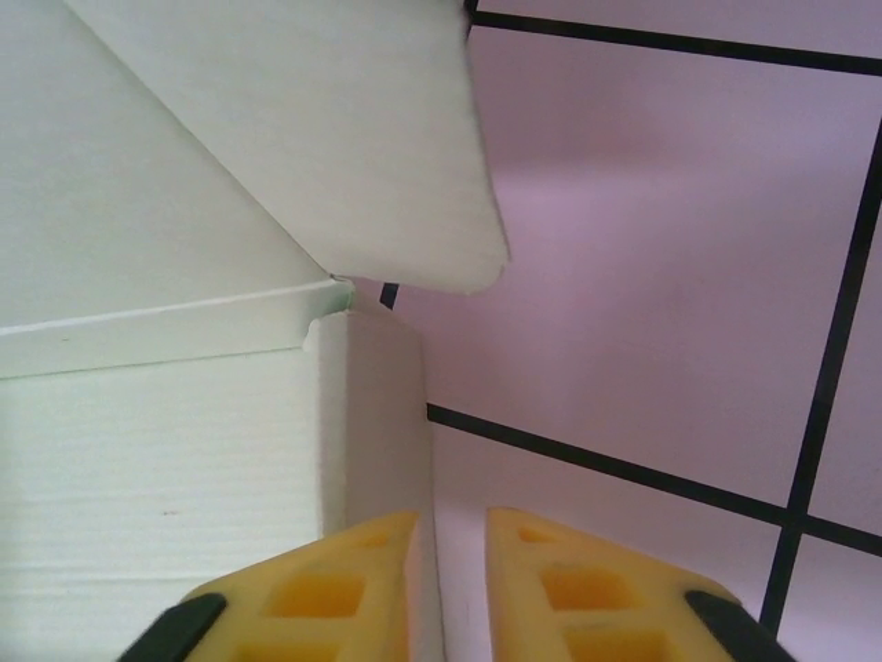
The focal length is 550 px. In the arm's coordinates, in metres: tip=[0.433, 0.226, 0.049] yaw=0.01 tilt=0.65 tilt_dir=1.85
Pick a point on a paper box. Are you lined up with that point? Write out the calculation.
Paper box: pixel (166, 442)
Going straight down, the gripper lands at: (482, 507)
Gap right in the picture ≈ -0.092 m
Gap up in the picture ≈ 0.016 m
Picture right, in the arm's axes = (cos(yaw), sin(yaw)) = (cos(0.01), sin(0.01)) = (1.000, 0.010)
Picture up, in the arm's axes = (-sin(yaw), cos(yaw)) = (-0.010, 1.000)
Move = gap right × picture right + gap up × picture up = -0.092 × (1.000, 0.010) + 0.016 × (-0.010, 1.000) = (-0.092, 0.015) m
Goal = tip + move = (0.433, 0.226) + (-0.092, 0.015) = (0.341, 0.241) m
Length of the move = √((-0.092)² + 0.015²) = 0.093 m
Lined up (within 0.02 m)? 0.093 ≥ 0.02, so no
